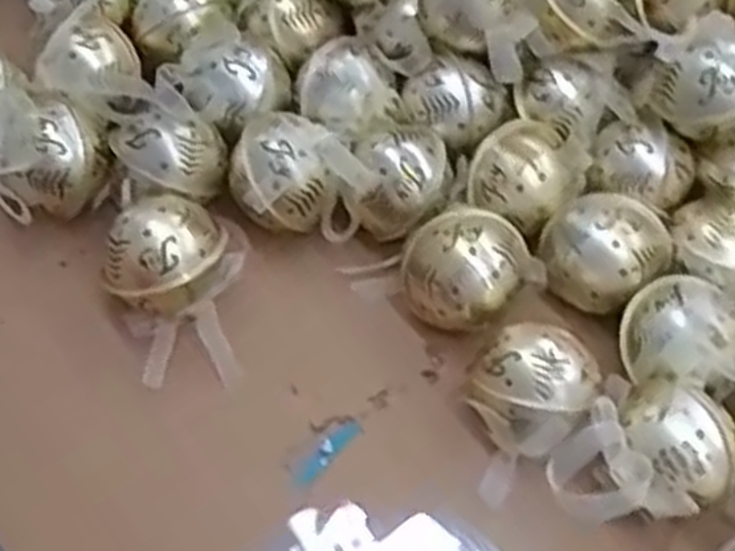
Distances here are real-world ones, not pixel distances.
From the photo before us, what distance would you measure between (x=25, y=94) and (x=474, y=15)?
0.226 metres

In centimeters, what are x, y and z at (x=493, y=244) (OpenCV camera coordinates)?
(5.8, -1.4, 47.2)

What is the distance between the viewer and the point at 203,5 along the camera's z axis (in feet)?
1.783

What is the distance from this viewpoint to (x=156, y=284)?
0.460 metres

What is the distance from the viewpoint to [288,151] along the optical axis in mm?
490

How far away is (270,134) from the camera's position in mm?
495

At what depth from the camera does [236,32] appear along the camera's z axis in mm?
533

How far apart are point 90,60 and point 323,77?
0.386 feet

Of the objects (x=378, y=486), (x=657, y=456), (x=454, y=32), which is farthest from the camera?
(x=454, y=32)

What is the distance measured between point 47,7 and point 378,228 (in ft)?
0.705

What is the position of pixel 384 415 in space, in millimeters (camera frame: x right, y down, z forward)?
(8, 66, 486)

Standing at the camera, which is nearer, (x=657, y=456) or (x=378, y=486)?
(x=657, y=456)

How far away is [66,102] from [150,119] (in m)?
0.052

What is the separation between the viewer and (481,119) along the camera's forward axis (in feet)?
1.717

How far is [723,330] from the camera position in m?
0.451

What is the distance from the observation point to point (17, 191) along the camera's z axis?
490 millimetres

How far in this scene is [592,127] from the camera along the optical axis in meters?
0.524

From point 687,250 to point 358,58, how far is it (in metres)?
0.188

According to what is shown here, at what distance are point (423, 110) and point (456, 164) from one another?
33 millimetres

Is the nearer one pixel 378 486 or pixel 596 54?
pixel 378 486

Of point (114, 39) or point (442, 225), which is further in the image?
point (114, 39)

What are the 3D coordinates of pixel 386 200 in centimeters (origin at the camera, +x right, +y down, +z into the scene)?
(0.9, -3.6, 49.7)

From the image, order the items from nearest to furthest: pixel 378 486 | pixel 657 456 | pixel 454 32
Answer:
pixel 657 456 < pixel 378 486 < pixel 454 32
